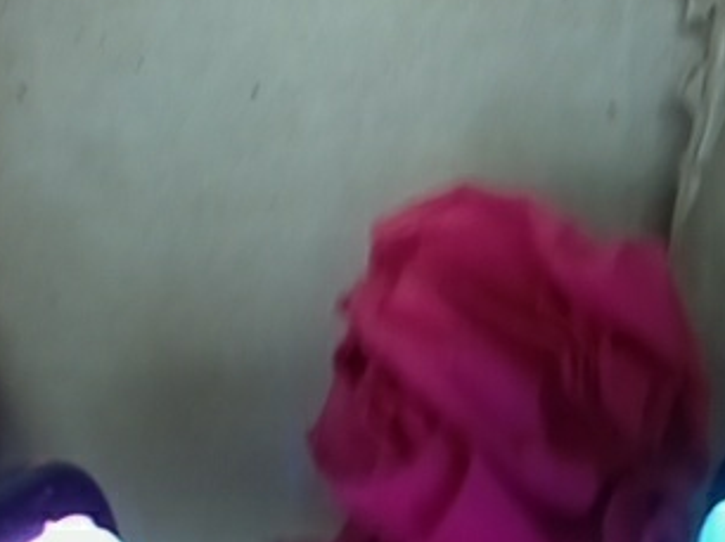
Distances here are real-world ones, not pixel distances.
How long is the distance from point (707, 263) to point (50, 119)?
0.323 ft

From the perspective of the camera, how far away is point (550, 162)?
0.112m

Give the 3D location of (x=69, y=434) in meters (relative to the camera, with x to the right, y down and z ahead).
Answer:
(-0.047, 0.026, 0.126)

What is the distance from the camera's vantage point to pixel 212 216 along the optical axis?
4.63 inches

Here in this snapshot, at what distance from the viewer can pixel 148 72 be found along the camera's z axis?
11.4 centimetres

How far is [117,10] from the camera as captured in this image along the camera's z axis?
0.112m

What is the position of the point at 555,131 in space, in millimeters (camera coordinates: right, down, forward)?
(28, -20, 112)

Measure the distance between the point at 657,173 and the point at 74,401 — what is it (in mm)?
96

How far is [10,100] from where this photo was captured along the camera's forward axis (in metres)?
0.116

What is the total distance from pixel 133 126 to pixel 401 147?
4.0 centimetres

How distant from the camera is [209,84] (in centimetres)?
11.4

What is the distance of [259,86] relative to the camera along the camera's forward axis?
4.47 inches

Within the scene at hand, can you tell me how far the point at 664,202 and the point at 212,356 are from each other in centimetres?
7.1

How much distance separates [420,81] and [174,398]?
0.202 ft

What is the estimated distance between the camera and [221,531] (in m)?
0.127

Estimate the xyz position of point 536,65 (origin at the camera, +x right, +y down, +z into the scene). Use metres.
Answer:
(0.025, -0.029, 0.110)

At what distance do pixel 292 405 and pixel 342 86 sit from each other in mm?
49

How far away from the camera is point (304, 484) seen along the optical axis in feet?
0.407
